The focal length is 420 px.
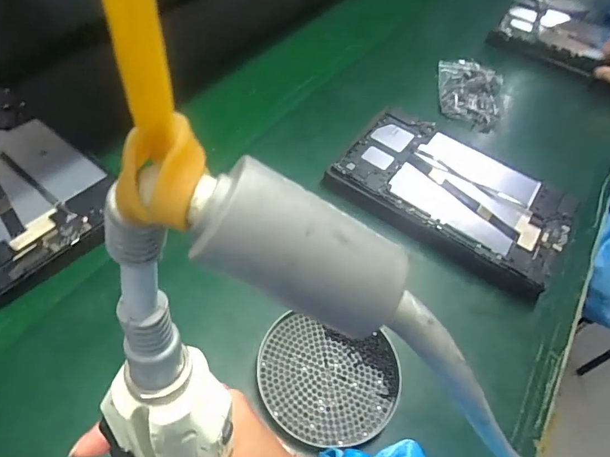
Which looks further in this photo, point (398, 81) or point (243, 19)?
point (243, 19)

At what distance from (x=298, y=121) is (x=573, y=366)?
0.955 m

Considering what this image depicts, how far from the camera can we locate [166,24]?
29.15 inches

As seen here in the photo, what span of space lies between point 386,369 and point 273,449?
156 mm

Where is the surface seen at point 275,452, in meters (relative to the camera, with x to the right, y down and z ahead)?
(-0.015, 0.116, 0.216)

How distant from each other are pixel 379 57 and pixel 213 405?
62.7 cm

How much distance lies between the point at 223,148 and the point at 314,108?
135 mm

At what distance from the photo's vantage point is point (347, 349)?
1.174 feet

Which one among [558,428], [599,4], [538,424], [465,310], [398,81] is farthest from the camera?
[558,428]

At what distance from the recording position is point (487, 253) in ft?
1.365

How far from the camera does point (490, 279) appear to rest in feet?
1.354

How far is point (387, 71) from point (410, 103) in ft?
0.278

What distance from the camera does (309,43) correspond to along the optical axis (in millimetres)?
655

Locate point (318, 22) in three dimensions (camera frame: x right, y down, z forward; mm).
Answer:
(22, -345, 703)

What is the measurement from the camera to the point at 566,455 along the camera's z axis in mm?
1049

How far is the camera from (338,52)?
653mm

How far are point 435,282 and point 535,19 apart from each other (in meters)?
0.546

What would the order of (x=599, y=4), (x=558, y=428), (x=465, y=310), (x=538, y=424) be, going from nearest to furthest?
(x=538, y=424) → (x=465, y=310) → (x=599, y=4) → (x=558, y=428)

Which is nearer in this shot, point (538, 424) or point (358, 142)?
point (538, 424)

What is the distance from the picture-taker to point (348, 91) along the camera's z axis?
58.5cm

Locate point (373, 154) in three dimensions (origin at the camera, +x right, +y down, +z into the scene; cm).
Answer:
(7.7, -8.5, 48.0)

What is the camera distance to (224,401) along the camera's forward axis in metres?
0.147

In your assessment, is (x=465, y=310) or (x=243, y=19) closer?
(x=465, y=310)
